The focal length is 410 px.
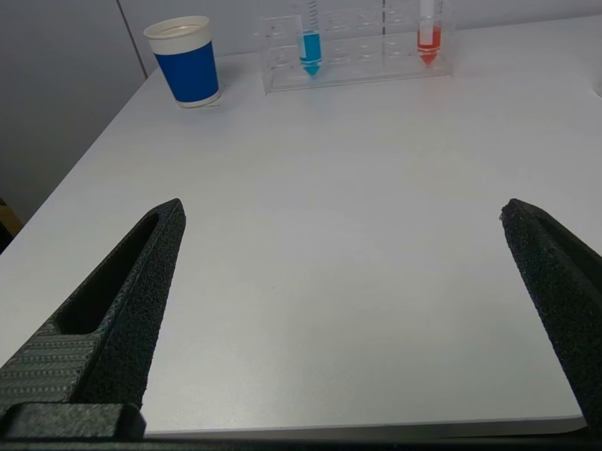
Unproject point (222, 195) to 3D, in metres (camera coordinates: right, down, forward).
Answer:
(-0.071, -0.028, 0.368)

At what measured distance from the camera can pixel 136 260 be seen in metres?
0.096

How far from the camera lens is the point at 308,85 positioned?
0.522 metres

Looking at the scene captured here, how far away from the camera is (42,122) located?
2.575 feet

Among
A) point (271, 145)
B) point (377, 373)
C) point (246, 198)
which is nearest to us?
point (377, 373)

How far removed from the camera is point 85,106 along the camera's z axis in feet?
2.488

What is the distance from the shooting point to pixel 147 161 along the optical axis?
0.433 m

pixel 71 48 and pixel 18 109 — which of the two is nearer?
pixel 71 48

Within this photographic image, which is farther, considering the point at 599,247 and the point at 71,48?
the point at 71,48

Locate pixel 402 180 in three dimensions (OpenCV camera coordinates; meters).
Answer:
(0.088, -0.039, 0.347)

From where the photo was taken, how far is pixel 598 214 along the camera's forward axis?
287mm

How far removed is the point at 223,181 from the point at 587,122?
35.3 cm

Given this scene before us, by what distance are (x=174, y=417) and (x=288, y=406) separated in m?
0.063

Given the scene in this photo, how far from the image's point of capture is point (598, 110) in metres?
0.390

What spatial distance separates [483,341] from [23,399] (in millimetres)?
225

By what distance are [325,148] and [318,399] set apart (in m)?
0.252

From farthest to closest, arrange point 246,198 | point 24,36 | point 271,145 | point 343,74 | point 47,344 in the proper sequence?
point 24,36 > point 343,74 > point 271,145 > point 246,198 > point 47,344

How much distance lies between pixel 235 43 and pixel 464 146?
0.445m

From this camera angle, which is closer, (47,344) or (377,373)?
(47,344)

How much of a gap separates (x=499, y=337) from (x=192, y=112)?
434 millimetres

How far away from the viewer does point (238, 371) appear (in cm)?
23.7

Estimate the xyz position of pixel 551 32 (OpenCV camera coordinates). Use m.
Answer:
(0.358, -0.276, 0.561)

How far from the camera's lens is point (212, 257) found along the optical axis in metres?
0.309
